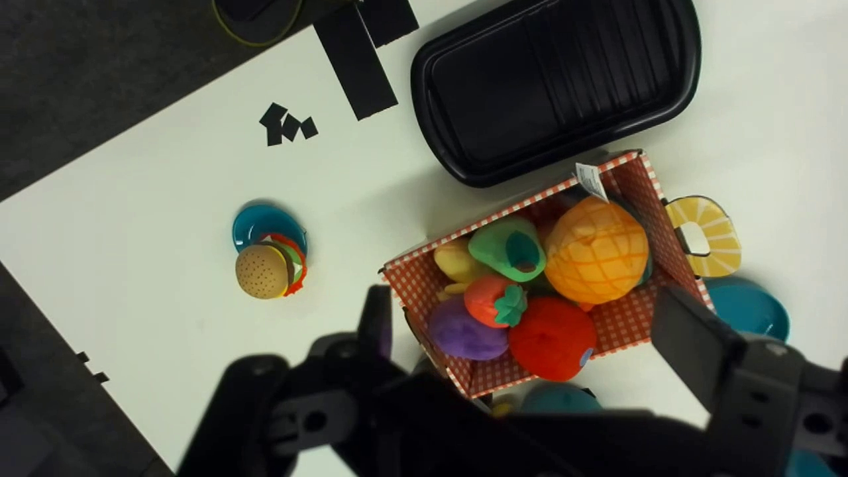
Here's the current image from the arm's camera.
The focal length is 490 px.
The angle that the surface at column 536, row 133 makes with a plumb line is 89 deg.
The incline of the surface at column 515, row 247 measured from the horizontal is 53 deg.
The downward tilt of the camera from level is 64 deg.
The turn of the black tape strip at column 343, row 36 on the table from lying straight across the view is 65 deg.
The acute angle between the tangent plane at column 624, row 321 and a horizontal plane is 77 deg.
